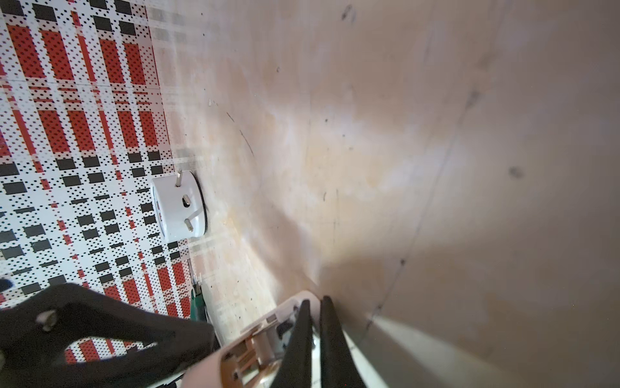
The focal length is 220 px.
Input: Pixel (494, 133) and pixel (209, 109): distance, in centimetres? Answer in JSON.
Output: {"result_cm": 20.0}
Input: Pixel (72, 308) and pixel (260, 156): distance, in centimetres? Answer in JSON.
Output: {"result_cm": 10.7}
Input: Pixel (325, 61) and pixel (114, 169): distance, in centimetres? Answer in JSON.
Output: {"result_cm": 57.6}
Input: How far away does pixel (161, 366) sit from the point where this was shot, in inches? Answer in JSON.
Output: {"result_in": 3.3}
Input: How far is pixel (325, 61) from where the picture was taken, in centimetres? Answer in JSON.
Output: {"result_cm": 7.2}
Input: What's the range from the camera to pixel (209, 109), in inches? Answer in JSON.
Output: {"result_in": 7.4}
